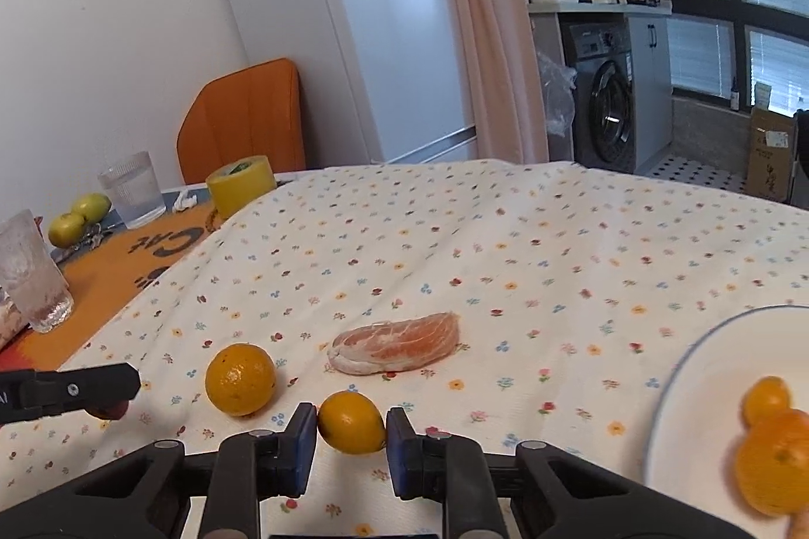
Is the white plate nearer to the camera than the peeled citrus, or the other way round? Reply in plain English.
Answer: In the comparison between the peeled citrus and the white plate, the closer to the camera is the white plate.
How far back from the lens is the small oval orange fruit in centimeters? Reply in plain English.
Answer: From the viewpoint of this photo, the small oval orange fruit is 13.4 centimetres away.
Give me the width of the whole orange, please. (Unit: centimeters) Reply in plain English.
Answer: The whole orange measures 4.0 centimetres across.
